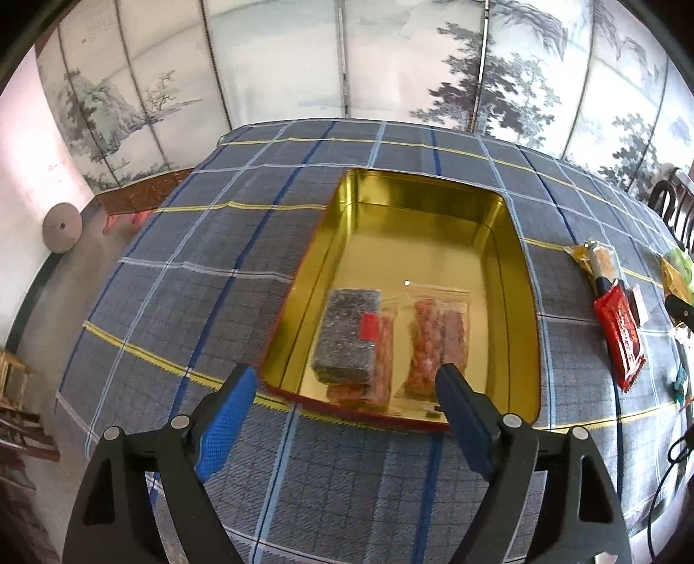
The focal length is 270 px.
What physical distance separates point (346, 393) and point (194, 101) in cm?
127.7

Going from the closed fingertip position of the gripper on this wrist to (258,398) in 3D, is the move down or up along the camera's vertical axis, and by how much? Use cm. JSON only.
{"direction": "down", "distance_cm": 4.3}

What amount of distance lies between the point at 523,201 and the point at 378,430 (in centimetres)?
36.4

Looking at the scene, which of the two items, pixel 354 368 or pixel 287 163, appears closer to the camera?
pixel 354 368

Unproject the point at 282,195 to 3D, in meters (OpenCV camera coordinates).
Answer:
(-0.084, -0.132, 0.329)

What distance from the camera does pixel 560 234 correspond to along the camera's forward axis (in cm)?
27.4

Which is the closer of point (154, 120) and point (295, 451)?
point (295, 451)

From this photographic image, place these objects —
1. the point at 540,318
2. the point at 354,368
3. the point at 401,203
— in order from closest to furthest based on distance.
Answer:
1. the point at 354,368
2. the point at 540,318
3. the point at 401,203

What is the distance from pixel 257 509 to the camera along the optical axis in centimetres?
13.2

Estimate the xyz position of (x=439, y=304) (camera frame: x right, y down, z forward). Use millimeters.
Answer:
(73, 8, 201)

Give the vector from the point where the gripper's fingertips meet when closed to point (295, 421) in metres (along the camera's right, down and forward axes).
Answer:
(-0.036, 0.055, 0.043)

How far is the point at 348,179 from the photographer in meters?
0.265

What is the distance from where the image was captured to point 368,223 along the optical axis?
0.284m

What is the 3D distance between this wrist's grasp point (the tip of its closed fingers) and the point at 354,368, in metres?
0.019

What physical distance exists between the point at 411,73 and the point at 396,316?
0.941m

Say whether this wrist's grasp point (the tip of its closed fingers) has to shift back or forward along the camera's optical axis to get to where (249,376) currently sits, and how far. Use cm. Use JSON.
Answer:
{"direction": "back", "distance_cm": 3.0}

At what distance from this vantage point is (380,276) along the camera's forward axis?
0.798 ft

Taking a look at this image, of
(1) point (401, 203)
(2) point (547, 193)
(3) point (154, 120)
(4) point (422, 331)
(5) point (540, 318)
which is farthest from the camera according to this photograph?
(3) point (154, 120)

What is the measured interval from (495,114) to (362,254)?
0.954m

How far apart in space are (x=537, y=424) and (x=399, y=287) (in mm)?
173

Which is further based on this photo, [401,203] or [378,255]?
[401,203]

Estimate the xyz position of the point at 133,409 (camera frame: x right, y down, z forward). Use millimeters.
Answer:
(-196, 106, 171)

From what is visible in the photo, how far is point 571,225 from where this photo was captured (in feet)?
0.940

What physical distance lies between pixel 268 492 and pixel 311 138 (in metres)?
0.521

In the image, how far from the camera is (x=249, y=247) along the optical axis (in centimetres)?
27.5

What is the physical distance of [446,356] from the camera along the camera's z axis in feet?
0.572

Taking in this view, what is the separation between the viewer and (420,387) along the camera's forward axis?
16.6cm
